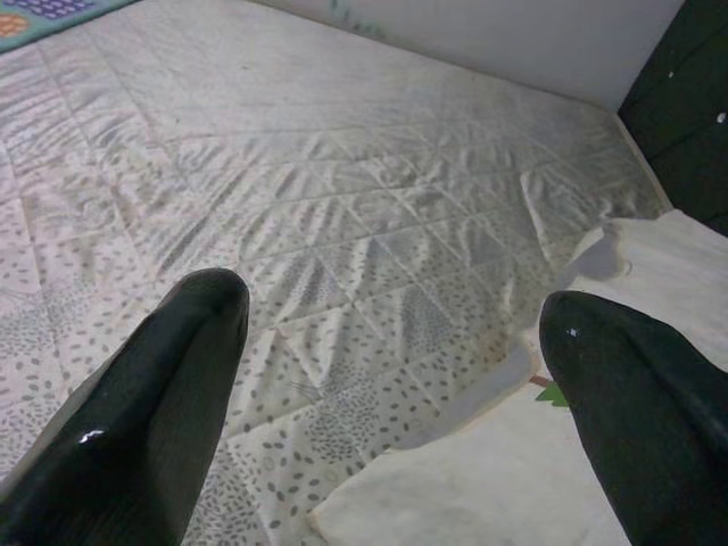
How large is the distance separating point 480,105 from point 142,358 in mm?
1150

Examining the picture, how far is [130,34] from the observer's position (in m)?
0.944

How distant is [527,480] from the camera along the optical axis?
315mm

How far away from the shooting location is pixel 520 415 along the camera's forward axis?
354 mm

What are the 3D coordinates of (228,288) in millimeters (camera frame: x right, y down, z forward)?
(-28, 3, 92)

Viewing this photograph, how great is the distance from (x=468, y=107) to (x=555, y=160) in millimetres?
240

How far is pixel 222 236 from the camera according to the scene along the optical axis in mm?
580

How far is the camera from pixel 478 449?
1.119 ft

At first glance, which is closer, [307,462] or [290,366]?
[307,462]

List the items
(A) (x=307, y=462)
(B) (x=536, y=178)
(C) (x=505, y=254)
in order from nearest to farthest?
(A) (x=307, y=462) → (C) (x=505, y=254) → (B) (x=536, y=178)

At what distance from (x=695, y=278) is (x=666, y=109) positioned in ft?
2.538

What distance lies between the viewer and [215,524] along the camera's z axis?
0.352 m

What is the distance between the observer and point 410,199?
0.739m

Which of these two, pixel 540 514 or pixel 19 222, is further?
pixel 19 222

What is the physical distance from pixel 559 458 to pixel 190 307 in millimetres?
314

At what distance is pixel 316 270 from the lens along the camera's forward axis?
1.886ft

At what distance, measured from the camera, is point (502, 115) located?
1082 mm

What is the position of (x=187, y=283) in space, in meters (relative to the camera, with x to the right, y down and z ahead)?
(-0.035, 0.002, 0.091)

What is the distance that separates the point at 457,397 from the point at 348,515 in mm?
173

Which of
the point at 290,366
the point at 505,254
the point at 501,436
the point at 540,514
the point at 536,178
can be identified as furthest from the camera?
the point at 536,178

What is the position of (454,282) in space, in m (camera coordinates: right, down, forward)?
(0.114, 0.013, 0.621)

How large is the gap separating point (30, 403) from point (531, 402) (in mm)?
409

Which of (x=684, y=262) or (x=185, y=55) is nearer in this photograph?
(x=684, y=262)
